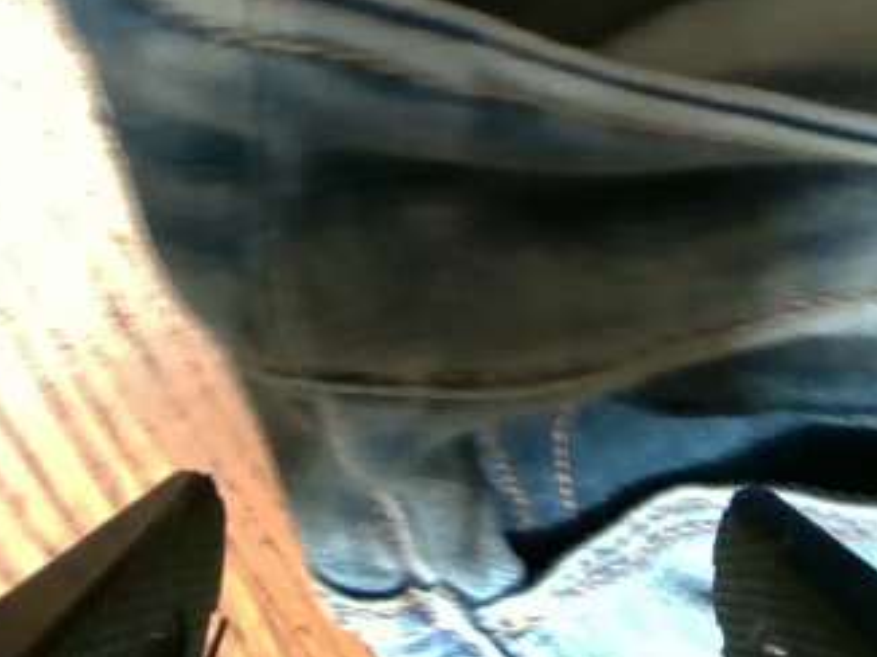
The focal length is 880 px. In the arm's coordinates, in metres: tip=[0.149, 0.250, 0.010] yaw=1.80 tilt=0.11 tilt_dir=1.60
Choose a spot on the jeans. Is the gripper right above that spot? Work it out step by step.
Jeans: at (716, 74)
Spot straight below the gripper: (456, 433)
Offset right in the image ~ 0.027 m
Offset up in the image ~ 0.045 m
Image right, in the arm's axes = (cos(yaw), sin(yaw)) = (cos(1.80), sin(1.80)) = (-0.227, 0.974)
Image up, in the arm's axes = (-sin(yaw), cos(yaw)) = (-0.974, -0.227)
Move = offset right * image right + offset up * image up = 0.027 * (-0.227, 0.974) + 0.045 * (-0.974, -0.227) = (-0.050, 0.016) m
New position = tip + move = (0.149, 0.250) + (-0.050, 0.016) = (0.099, 0.266) m
Length of the move = sqrt((-0.050)**2 + 0.016**2) = 0.052 m
Lined up (within 0.02 m)? 0.052 >= 0.02, so no
